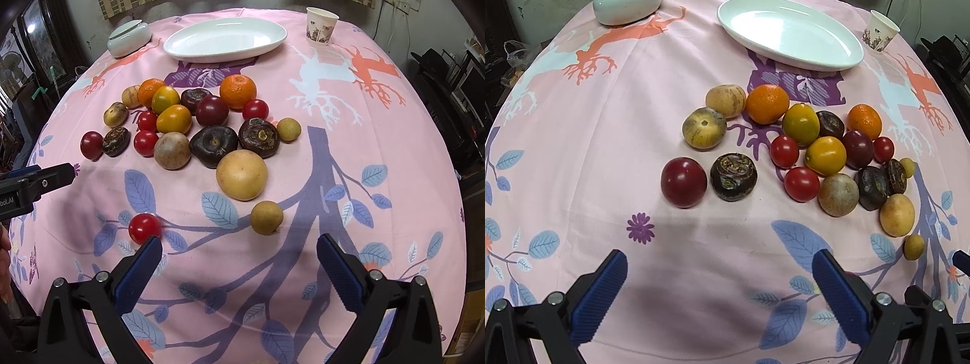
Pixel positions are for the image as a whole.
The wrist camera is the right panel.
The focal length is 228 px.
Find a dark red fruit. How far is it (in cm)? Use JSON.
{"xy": [683, 182], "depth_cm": 17.1}
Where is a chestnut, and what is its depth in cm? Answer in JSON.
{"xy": [733, 176], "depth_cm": 18.8}
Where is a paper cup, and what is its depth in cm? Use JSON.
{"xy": [880, 30], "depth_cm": 27.8}
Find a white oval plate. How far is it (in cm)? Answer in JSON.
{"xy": [789, 32], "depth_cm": 31.9}
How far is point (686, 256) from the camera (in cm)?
17.8
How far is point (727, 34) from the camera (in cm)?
30.4
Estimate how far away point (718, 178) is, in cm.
18.9
